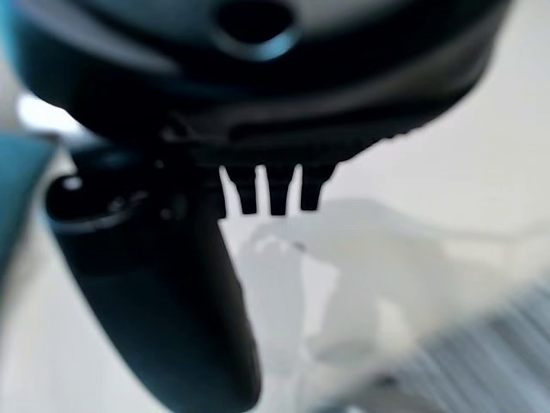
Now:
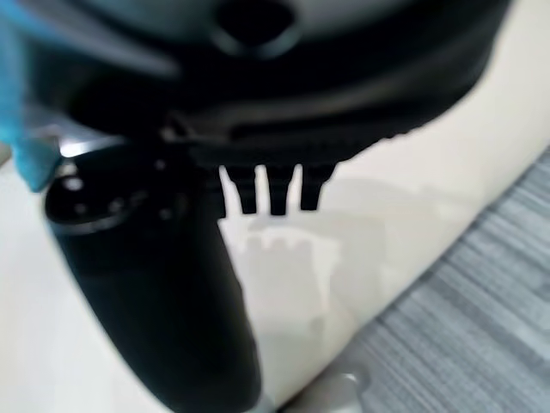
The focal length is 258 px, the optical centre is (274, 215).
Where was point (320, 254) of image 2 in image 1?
[423, 251]
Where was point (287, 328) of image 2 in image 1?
[373, 322]
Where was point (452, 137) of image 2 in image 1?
out of view
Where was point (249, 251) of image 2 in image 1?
[339, 233]
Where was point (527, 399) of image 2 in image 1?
out of view
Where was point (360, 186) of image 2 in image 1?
[482, 187]
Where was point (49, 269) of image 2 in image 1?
hidden
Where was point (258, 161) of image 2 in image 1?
on the gripper
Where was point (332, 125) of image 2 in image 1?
on the gripper
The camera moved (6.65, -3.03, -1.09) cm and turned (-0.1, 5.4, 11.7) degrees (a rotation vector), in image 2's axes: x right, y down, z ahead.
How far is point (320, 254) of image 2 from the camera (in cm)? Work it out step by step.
Match in image 1: (423, 251)
Lens distortion: small
Without the rotation = (423, 251) rotated by (0.1, -5.4, -11.7) degrees = (396, 222)
Parallax in x = 396 - 320 = 76 px
Pixels from centre = 396 - 274 = 122 px
Depth = (focal length * move right - pixels from centre * move ahead) / parallax = (258 * 6.65 - 122 * (-1.09)) / 76 = (1715.7 - (-132.98)) / 76 = 1848.68 / 76 = 24.3 cm
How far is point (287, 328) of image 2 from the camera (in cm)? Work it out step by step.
Match in image 1: (373, 322)
Lens distortion: small
Without the rotation = (373, 322) rotated by (0.1, -5.4, -11.7) degrees = (365, 299)
Parallax in x = 365 - 287 = 78 px
Pixels from centre = 365 - 274 = 91 px
Depth = (focal length * move right - pixels from centre * move ahead) / parallax = (258 * 6.65 - 91 * (-1.09)) / 78 = (1715.7 - (-99.19)) / 78 = 1814.89 / 78 = 23.3 cm
